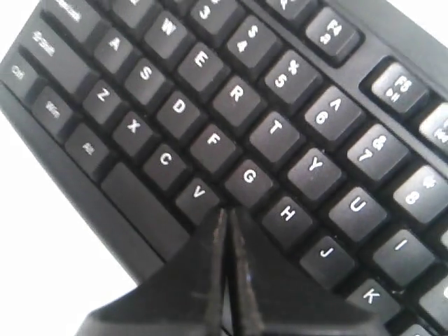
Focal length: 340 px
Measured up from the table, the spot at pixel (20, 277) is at 0.000 meters.
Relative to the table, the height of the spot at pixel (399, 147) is 0.016 meters.
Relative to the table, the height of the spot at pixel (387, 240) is 0.016 meters.
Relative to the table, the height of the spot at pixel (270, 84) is 0.015 meters.
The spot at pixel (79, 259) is 0.000 meters above the table.
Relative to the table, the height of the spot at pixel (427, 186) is 0.016 meters.
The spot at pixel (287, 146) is 0.015 meters above the table.
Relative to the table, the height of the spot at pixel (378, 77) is 0.015 meters.
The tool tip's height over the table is 0.027 meters.
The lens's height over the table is 0.141 meters.
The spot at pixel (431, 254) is 0.017 meters above the table.
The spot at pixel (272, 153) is 0.015 meters above the table.
